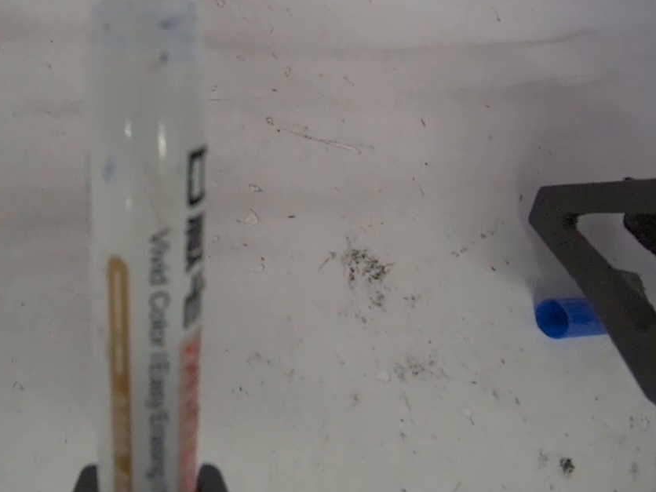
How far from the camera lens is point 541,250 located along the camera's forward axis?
25.5cm

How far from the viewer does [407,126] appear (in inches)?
9.24

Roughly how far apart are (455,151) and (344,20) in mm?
68

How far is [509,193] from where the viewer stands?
253mm

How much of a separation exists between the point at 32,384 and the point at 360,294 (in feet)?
0.388

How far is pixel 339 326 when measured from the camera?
0.665 feet

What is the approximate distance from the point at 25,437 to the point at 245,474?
7.0 centimetres

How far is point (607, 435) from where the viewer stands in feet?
0.827

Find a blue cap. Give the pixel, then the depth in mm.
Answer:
[564, 318], 240 mm

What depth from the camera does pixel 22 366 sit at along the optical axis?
0.476ft

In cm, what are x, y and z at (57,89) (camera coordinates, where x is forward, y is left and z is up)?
(16.3, 9.2, 5.1)

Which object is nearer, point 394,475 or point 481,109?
point 394,475

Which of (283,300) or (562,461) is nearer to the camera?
(283,300)

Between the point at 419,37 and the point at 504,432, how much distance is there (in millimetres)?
149

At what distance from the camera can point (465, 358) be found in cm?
22.7

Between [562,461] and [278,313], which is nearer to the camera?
[278,313]

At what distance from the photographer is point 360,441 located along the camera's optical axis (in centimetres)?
19.9

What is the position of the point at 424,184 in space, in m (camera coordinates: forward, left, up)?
(0.233, -0.035, 0.024)
